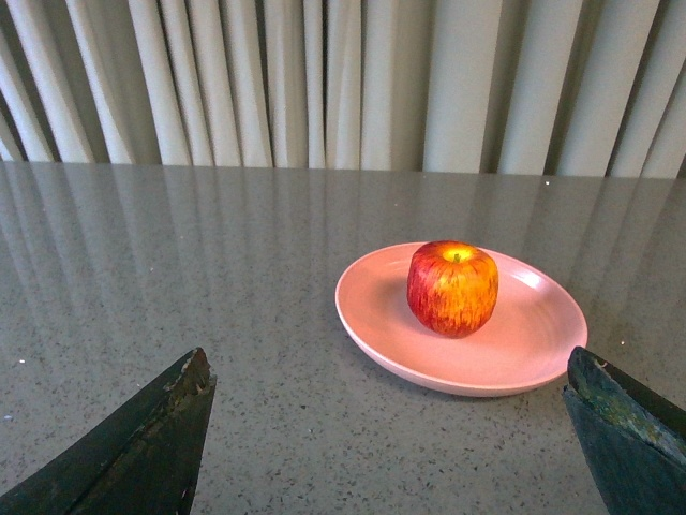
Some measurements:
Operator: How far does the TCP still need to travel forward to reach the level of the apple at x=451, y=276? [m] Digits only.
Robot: 0.184
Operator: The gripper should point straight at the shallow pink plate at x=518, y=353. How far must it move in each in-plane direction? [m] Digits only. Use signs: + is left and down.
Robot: (-0.125, +0.152)
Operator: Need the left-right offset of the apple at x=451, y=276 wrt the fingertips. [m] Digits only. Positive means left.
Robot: -0.070
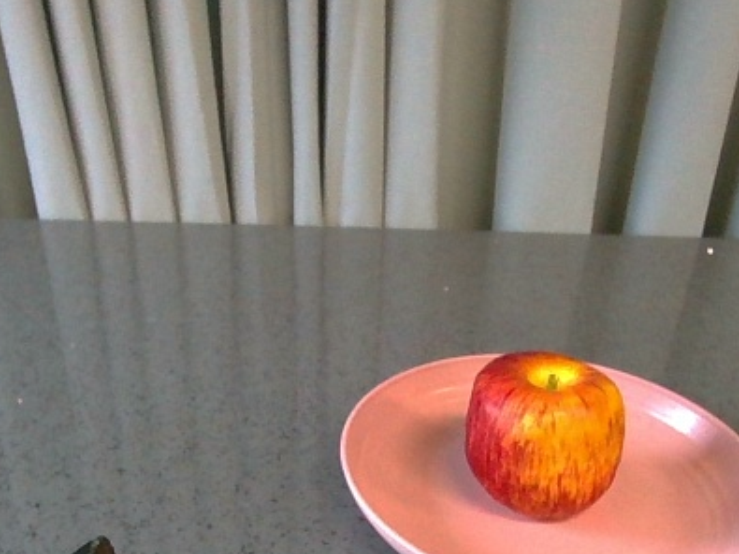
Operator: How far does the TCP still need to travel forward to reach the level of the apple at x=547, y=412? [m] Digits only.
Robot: 0.184
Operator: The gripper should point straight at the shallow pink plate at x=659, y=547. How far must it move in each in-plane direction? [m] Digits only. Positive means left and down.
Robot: (-0.125, +0.153)
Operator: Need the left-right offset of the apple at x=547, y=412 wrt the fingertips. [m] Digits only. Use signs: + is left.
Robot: -0.071
